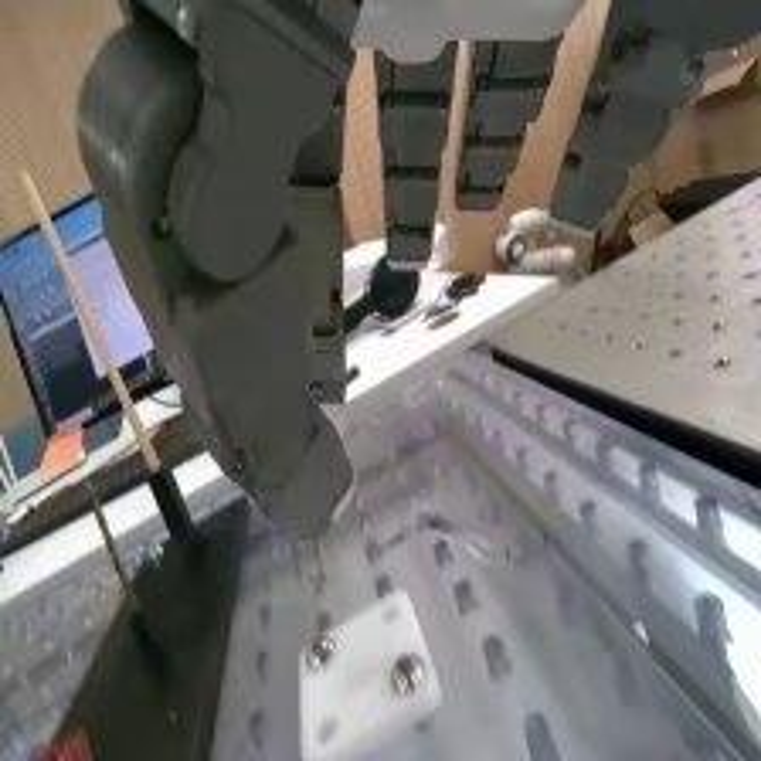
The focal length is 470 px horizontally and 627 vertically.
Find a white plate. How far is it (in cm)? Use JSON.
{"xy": [372, 684], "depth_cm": 13.3}
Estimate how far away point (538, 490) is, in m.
0.185
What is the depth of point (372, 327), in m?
0.956
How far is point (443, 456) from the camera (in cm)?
24.3
